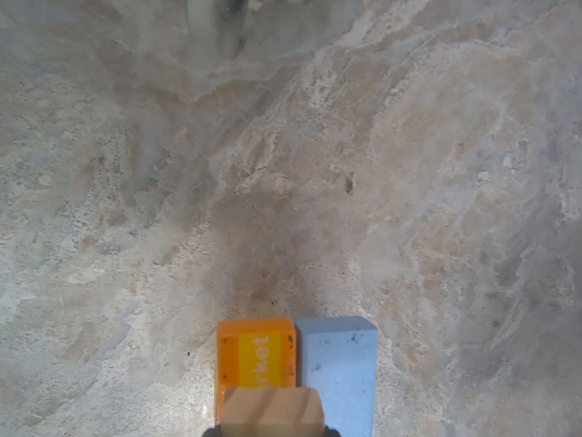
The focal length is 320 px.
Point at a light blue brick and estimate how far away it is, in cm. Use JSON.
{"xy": [337, 343], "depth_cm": 11.8}
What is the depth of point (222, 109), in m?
0.156
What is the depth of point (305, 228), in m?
0.171
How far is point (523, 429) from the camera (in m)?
0.215
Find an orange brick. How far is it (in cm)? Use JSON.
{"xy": [257, 345], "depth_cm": 11.4}
